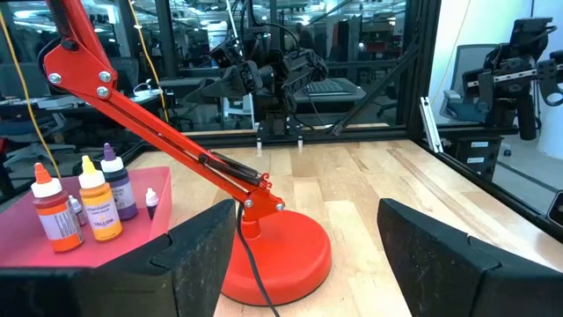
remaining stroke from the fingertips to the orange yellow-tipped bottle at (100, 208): 22.3 cm
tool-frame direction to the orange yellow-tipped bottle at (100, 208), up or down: down
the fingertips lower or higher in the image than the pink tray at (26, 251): higher
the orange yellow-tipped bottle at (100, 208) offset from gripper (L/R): 24.6 cm left
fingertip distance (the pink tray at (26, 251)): 44.5 cm
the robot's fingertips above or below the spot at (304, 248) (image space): above
